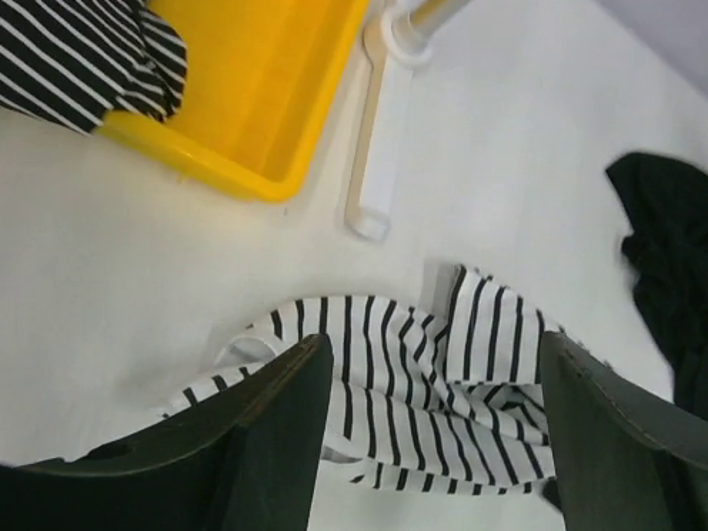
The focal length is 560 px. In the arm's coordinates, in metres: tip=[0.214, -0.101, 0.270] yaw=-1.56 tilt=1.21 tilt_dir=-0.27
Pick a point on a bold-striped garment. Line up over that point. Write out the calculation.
Bold-striped garment: at (53, 19)
Where the gripper would land: (198, 386)
Offset right in the image ≈ -0.104 m
Offset up in the image ≈ 0.156 m
Image right, in the arm's axes = (cos(yaw), sin(yaw)) = (cos(-1.56), sin(-1.56)) = (0.011, -1.000)
Image up, in the arm's axes = (-sin(yaw), cos(yaw)) = (1.000, 0.011)
Move = offset right · image right + offset up · image up = -0.104 · (0.011, -1.000) + 0.156 · (1.000, 0.011) = (0.155, 0.106) m
Goal = tip + move = (0.214, -0.101) + (0.155, 0.106) = (0.369, 0.005) m
Length of the move = √(0.155² + 0.106²) = 0.188 m
Lined up to begin with (within 0.02 m)? 0.188 ≥ 0.02, so no
